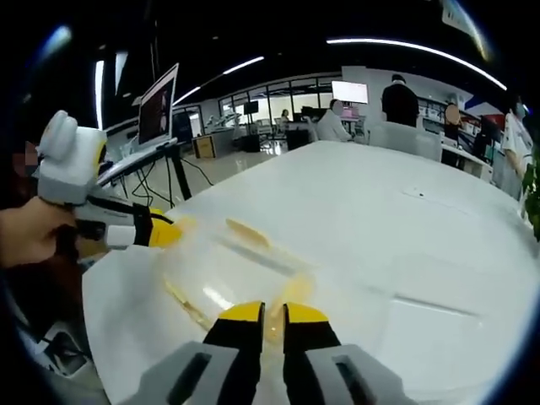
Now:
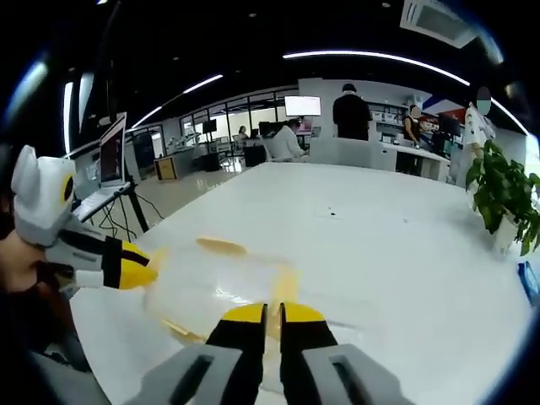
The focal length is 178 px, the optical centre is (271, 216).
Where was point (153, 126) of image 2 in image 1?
[190, 107]
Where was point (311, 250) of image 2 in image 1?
[417, 227]
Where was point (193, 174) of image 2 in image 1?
[232, 154]
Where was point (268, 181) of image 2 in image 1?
[335, 156]
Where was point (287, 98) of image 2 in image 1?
[334, 82]
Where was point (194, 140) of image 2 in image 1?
[234, 121]
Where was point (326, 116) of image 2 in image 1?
[372, 106]
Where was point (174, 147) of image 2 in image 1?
[213, 126]
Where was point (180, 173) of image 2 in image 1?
[219, 152]
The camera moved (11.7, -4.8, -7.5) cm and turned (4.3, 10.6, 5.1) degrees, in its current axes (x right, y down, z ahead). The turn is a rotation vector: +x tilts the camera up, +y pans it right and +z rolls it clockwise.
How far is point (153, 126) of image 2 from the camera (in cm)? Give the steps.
In image 1: (190, 107)
Lens distortion: too large to triangulate
Depth ~ 418.4 cm
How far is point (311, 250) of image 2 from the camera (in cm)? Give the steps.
In image 1: (417, 227)
Lens distortion: too large to triangulate
Depth ~ 33.1 cm
